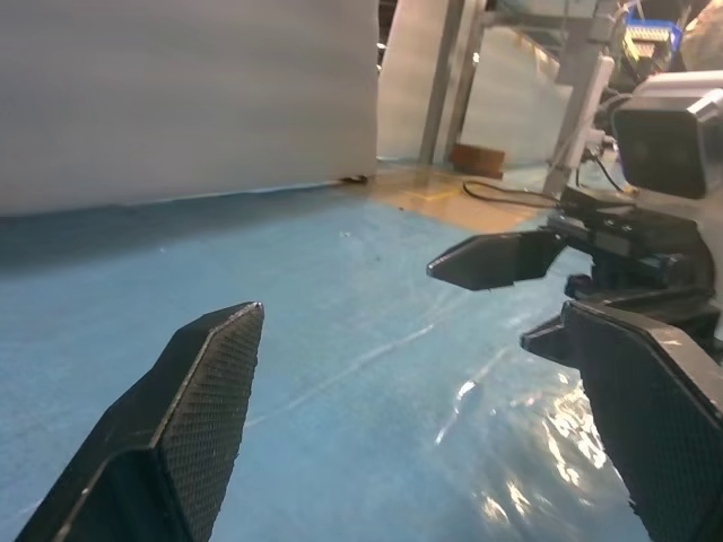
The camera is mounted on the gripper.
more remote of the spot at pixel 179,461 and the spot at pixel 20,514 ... The spot at pixel 20,514
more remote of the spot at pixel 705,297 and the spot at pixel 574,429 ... The spot at pixel 574,429
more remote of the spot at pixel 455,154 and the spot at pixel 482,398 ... The spot at pixel 455,154
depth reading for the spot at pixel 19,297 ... 333 mm
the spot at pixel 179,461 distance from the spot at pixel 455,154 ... 1137 mm
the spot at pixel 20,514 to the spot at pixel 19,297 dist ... 214 mm
